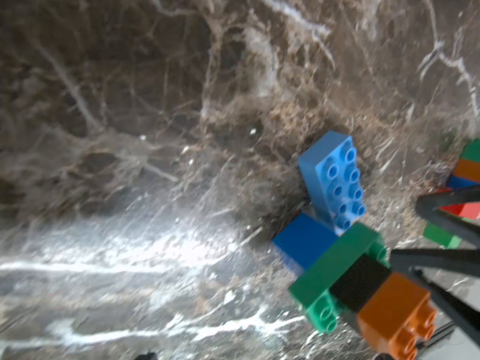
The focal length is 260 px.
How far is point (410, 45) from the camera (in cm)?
19.3
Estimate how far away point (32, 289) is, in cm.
12.1
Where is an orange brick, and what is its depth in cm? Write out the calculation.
Location: (398, 314)
Edge pixels: (376, 349), (421, 287)
Size in the image = √((421 - 376)² + (349 - 287)²) = 77 px
Real size ≈ 3.7 cm
Distance from the camera = focal length · real size / size in the image = 260 · 3.7 / 77 = 12.5 cm
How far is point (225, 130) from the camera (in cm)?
14.2
